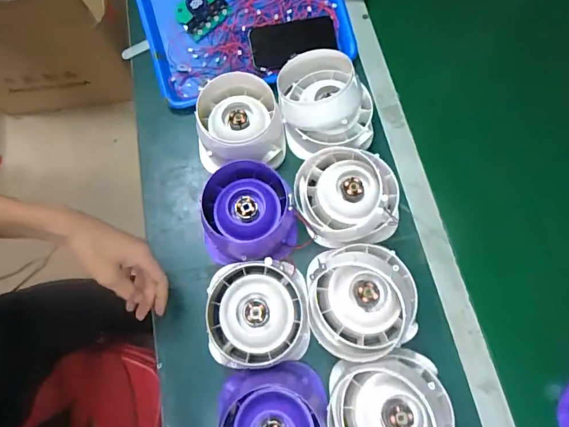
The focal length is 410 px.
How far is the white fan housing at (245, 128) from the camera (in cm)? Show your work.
Endpoints: (240, 71), (240, 160)
Physical span ≈ 13.8 cm
Span in pixels = 160 - 71 = 89 px
Distance = focal length × physical span / span in pixels = 410 × 13.8 / 89 = 63.6 cm
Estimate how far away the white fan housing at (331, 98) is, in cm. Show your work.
Endpoints: (307, 51), (306, 158)
Physical span ≈ 16.4 cm
Span in pixels = √((307 - 306)² + (158 - 51)²) = 107 px
Distance = focal length × physical span / span in pixels = 410 × 16.4 / 107 = 62.8 cm
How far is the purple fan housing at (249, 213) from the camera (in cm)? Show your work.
Endpoints: (247, 160), (247, 261)
Physical span ≈ 14.3 cm
Span in pixels = 261 - 160 = 101 px
Distance = focal length × physical span / span in pixels = 410 × 14.3 / 101 = 58.0 cm
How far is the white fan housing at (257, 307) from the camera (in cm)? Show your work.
Endpoints: (267, 258), (267, 368)
Physical span ≈ 14.7 cm
Span in pixels = 368 - 258 = 110 px
Distance = focal length × physical span / span in pixels = 410 × 14.7 / 110 = 54.8 cm
